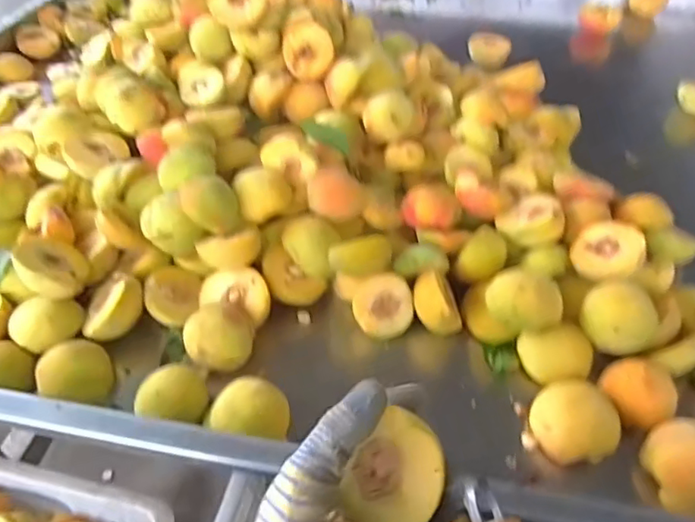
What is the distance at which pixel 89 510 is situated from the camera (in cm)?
58.7

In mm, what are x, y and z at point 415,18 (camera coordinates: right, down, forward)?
(122, -436, 1033)

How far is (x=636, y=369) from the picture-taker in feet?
1.55

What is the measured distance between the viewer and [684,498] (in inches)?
16.74

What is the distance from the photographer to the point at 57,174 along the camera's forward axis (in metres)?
0.64

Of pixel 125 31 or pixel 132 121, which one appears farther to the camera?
pixel 125 31

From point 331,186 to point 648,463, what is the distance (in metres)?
0.36

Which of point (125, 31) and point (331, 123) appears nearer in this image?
point (331, 123)

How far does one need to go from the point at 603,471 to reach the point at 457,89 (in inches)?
20.08

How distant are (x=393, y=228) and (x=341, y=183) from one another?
0.237ft

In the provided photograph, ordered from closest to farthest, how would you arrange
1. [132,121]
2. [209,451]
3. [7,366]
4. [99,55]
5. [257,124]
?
[209,451] < [7,366] < [132,121] < [257,124] < [99,55]

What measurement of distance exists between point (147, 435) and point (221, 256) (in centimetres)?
17.2

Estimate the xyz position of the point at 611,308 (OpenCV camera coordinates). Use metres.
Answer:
(0.222, 0.040, 0.483)

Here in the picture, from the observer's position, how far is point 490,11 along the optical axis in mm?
1075

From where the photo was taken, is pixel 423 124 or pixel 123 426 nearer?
pixel 123 426

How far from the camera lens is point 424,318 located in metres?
0.52

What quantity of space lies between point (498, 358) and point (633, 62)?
0.82 metres

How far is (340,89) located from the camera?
64.4 centimetres

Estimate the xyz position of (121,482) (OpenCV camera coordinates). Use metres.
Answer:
(-0.327, 0.322, 0.832)

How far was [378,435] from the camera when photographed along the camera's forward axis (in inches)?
11.87

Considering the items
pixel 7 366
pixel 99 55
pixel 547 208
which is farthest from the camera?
pixel 99 55

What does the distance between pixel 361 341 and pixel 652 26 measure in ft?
2.83

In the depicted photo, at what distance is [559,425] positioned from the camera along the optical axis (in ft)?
1.44
